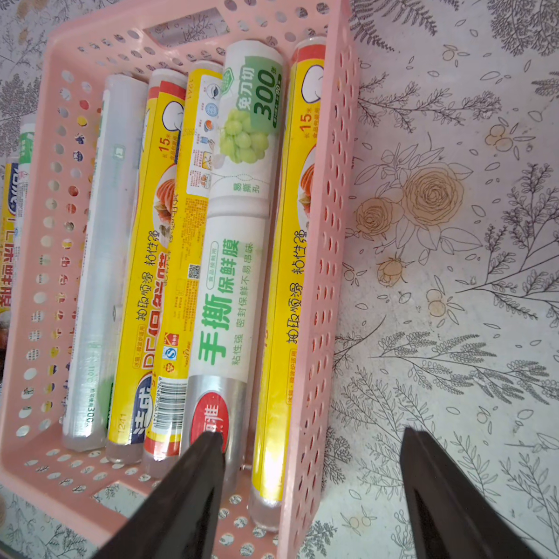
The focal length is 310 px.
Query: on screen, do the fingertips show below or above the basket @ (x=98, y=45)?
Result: In the picture, the fingertips are below the basket @ (x=98, y=45).
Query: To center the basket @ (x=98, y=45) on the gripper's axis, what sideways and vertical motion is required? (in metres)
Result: It's 0.17 m to the left and 0.13 m up in the gripper's frame.
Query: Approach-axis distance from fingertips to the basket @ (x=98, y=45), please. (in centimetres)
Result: Roughly 24 cm ahead of the tips.
